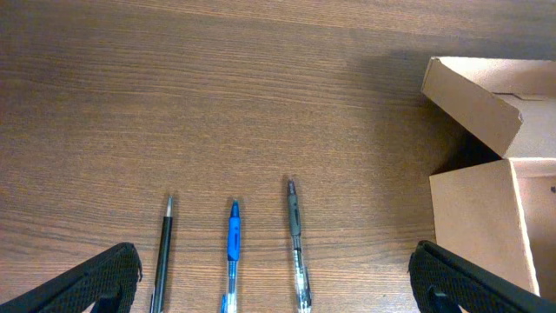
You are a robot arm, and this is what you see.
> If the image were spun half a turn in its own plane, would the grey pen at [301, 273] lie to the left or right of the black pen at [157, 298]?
left
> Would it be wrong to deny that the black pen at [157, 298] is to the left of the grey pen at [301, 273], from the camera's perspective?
yes
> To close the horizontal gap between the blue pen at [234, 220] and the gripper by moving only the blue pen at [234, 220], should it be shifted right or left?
right
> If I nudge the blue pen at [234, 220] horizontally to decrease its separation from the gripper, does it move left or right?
right
